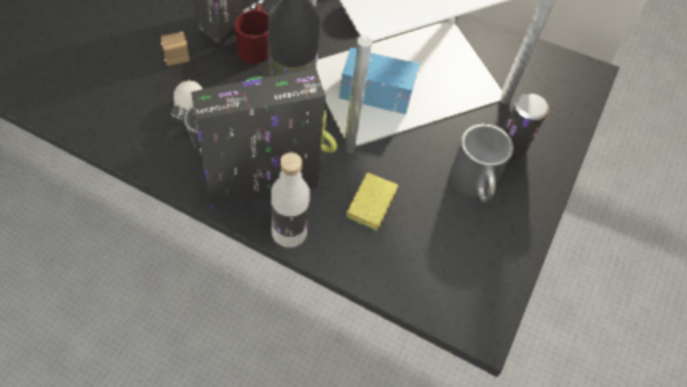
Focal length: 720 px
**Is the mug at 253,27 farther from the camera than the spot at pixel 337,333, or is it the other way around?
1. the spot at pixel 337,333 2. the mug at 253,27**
1. the spot at pixel 337,333

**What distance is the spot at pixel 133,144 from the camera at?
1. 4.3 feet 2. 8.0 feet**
1. 4.3 feet

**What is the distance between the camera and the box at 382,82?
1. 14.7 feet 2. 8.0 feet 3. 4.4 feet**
3. 4.4 feet

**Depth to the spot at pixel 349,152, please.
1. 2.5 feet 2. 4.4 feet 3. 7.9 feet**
2. 4.4 feet

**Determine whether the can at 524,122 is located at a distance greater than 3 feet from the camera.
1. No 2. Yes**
2. Yes

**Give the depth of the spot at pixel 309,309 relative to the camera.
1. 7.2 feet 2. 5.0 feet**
1. 7.2 feet

